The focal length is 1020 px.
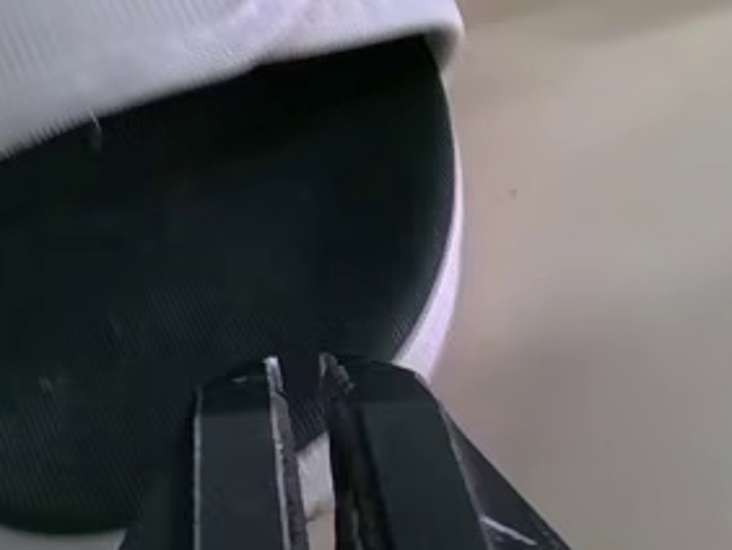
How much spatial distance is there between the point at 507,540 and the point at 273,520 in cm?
1.6

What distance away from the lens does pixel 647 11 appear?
19.8 centimetres

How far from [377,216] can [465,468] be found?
58 mm

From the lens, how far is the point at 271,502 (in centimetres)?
6.9

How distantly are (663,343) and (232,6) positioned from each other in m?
0.083

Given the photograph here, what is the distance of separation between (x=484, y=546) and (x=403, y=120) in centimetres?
7.5

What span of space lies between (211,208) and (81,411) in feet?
0.096

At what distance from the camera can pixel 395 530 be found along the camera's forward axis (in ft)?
0.218

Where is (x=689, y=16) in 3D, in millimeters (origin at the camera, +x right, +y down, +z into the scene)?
(59, -48, 198)

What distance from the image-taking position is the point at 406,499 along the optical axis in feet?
0.227

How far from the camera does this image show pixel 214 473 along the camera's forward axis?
7.2 centimetres

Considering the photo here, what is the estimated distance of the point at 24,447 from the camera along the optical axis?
120 millimetres

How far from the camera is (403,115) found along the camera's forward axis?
13.2 cm

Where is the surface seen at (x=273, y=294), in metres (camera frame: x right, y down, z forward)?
(-0.011, 0.002, 0.121)

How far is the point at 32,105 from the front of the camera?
0.379ft

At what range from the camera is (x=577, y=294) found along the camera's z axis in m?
0.162

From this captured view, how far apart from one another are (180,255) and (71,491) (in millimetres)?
31

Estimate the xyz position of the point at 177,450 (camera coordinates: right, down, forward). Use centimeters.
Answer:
(-1.5, 1.4, 7.8)
